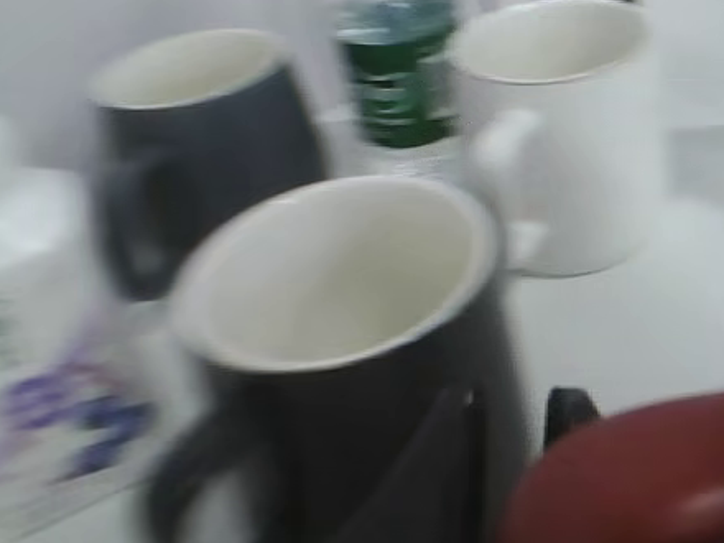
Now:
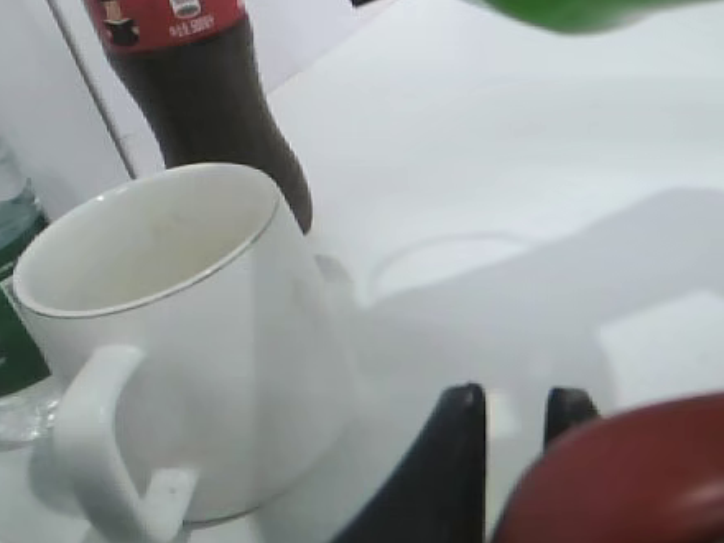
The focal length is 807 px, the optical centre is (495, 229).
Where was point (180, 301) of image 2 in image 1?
[573, 88]
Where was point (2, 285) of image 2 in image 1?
[420, 62]
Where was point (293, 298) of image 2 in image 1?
[649, 114]
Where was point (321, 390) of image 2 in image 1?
[646, 199]
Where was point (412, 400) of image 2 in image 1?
[710, 236]
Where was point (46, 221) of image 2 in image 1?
[461, 24]
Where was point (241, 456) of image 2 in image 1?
[576, 229]
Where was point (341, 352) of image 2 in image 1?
[666, 177]
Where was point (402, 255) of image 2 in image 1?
[719, 126]
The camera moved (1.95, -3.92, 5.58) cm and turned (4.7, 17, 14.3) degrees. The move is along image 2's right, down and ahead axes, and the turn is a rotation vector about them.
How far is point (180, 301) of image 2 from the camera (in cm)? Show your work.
Match in image 1: (573, 88)
Lens distortion: small
Without the rotation = (573, 88) rotated by (-4.7, -17, -14.3) degrees = (304, 168)
Disparity in y = 168 - 301 = -133 px
Pixels from centre = 168 - 229 = -61 px
Depth = (focal length * move down - pixels from centre * move ahead) / disparity = (807 * (-3.92) - (-61) * 5.58) / (-133) = (-3163.44 - (-340.38)) / (-133) = -2823.06 / (-133) = 21.2 cm
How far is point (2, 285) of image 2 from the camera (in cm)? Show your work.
Match in image 1: (420, 62)
Lens distortion: small
Without the rotation = (420, 62) rotated by (-4.7, -17, -14.3) degrees = (134, 175)
Disparity in x = 134 - 2 = 132 px
Pixels from centre = 134 - 495 = -361 px
Depth = (focal length * move right - pixels from centre * move ahead) / disparity = (807 * 1.95 - (-361) * 5.58) / 132 = (1573.65 - (-2014.38)) / 132 = 3588.03 / 132 = 27.2 cm
